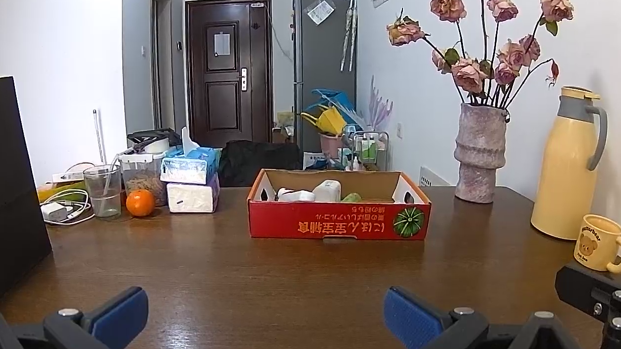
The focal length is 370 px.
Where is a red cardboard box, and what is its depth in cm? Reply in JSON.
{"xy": [393, 208], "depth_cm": 62.8}
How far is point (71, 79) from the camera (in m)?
2.764
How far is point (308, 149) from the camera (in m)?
3.472
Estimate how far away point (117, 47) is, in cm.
270.0
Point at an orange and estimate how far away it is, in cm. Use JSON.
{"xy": [140, 202], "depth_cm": 76.4}
